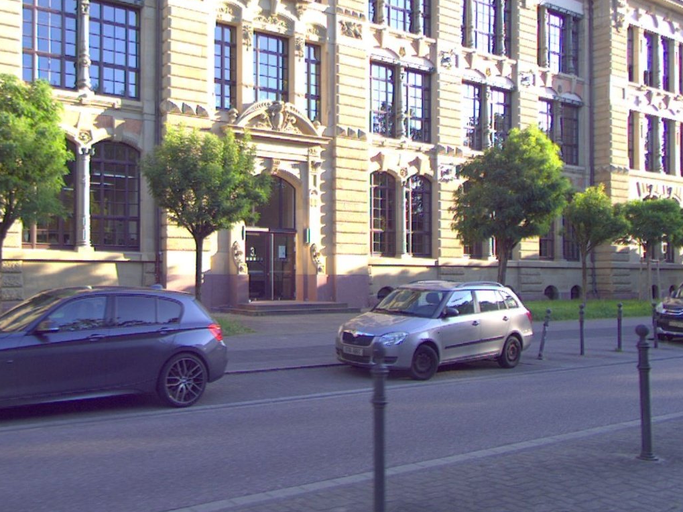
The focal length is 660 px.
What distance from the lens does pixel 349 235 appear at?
26.7 m

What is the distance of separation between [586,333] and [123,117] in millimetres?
14968

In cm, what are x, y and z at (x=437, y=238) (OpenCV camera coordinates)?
(412, -73, 3063)

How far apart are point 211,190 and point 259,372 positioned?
6513 mm

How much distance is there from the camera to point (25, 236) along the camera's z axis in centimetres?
2070

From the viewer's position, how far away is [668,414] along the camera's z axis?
7.64 m

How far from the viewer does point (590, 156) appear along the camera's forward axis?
38.3m

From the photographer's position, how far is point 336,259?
26170 millimetres

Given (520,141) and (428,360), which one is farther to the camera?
(520,141)

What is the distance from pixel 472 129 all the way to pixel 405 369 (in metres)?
28.7

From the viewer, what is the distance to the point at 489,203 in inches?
896

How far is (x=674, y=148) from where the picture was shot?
4294 centimetres

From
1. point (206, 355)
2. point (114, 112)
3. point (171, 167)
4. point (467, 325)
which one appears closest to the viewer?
point (206, 355)

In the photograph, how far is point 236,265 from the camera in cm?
2273

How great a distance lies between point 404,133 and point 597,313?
10.4 m

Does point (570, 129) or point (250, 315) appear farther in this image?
point (570, 129)

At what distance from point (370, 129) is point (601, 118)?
50.4ft

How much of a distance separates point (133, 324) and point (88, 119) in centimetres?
1466

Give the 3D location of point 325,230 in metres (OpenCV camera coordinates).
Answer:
(-0.70, -0.94, 26.00)

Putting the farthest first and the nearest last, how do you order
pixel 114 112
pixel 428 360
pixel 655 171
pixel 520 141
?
pixel 655 171 > pixel 520 141 > pixel 114 112 > pixel 428 360

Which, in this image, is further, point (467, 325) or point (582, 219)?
point (582, 219)

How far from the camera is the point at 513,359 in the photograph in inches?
514

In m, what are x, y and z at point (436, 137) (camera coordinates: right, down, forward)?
(4.08, -5.09, 30.76)
